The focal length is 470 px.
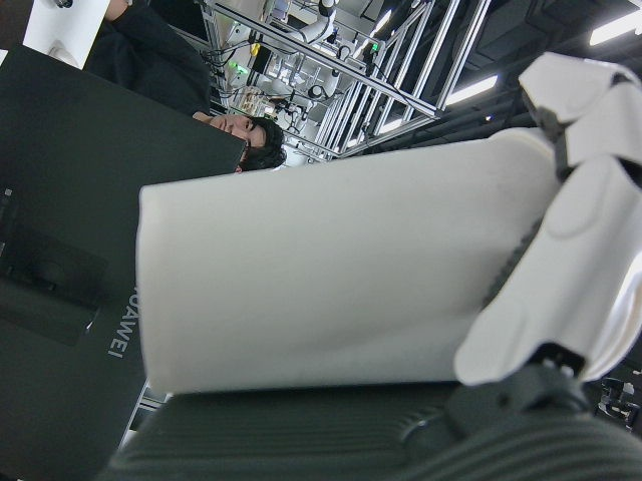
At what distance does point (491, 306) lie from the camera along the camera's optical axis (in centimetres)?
9.3

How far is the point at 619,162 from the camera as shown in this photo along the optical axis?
0.089 metres

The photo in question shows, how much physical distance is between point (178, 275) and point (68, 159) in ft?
1.829

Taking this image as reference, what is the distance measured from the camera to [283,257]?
10.6cm

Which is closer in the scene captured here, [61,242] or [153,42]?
[61,242]

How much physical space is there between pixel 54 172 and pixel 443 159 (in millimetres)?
589

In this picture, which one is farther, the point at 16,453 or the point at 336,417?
the point at 16,453

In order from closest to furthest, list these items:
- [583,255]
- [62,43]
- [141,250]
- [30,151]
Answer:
[583,255], [141,250], [30,151], [62,43]

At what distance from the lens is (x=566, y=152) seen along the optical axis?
95 mm

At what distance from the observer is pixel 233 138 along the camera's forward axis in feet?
1.943

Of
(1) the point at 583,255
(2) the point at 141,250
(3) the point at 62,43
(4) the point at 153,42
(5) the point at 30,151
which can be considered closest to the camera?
(1) the point at 583,255

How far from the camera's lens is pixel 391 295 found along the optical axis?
10.6 cm

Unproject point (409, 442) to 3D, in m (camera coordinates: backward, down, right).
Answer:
(-0.087, 0.037, 0.016)

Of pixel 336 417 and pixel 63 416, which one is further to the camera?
pixel 63 416

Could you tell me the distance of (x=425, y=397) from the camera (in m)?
0.113

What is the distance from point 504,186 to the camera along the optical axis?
111mm

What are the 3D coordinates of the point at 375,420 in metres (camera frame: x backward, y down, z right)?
(-0.098, 0.037, 0.011)

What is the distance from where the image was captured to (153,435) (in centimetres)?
10.1

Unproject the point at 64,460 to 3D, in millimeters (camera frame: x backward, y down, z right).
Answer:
(-606, 284, -337)

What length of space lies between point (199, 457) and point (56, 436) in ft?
2.093

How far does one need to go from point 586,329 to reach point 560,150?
0.037m

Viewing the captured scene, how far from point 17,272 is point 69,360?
0.420 ft

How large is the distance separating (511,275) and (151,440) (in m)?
0.085
